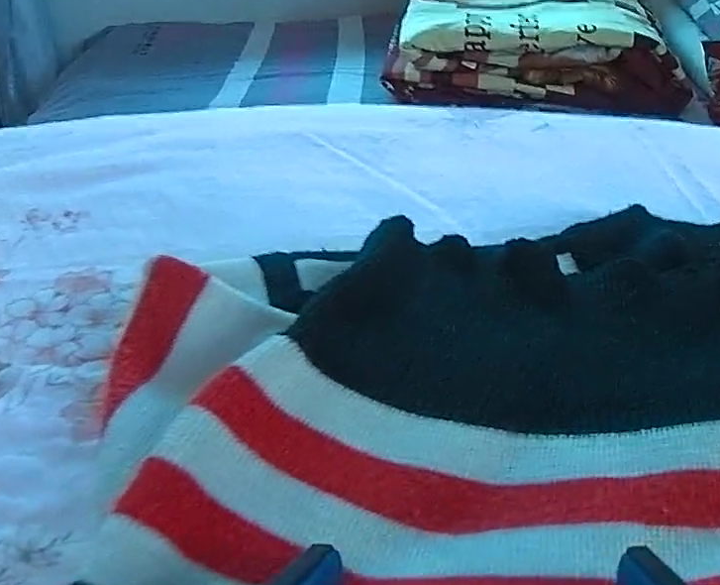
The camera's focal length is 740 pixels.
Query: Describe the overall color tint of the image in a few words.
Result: cool, bluish tint
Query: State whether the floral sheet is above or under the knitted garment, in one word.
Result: under
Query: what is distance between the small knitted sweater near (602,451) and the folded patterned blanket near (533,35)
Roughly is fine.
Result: 1088 mm
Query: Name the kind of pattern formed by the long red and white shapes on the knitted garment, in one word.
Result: stripes
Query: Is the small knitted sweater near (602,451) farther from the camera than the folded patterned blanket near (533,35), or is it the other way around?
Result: The folded patterned blanket
